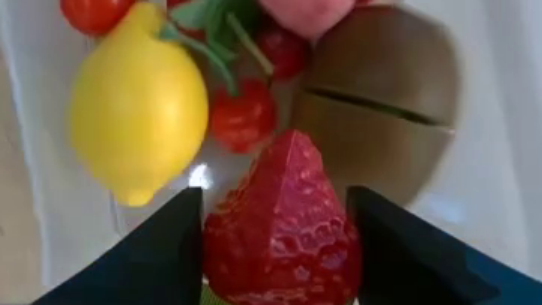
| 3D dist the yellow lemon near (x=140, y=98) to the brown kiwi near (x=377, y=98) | 2.7 inches |
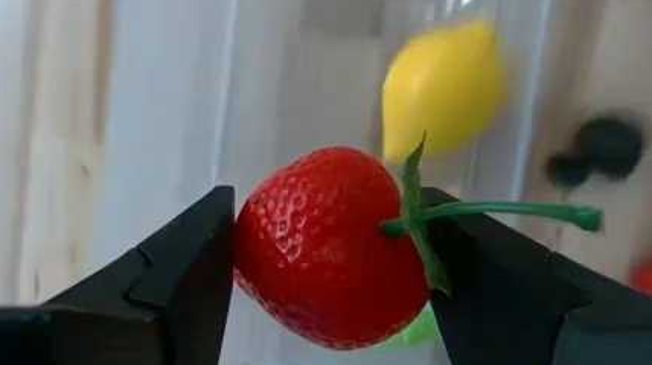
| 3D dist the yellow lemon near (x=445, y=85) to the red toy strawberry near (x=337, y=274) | 4.4 inches |
